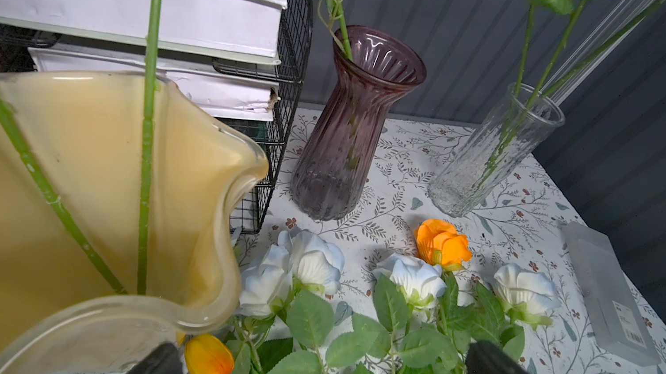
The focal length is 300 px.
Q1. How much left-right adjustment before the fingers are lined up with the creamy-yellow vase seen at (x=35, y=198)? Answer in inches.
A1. It's 5.9 inches to the left.

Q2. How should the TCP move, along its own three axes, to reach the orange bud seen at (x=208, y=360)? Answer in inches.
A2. Go 3.8 inches to the left, 5.9 inches down and 4.0 inches forward.

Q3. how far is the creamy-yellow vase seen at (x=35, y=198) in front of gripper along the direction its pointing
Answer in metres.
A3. Around 0.074 metres forward.

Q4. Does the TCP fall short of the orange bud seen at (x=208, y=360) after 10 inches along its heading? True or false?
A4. False.

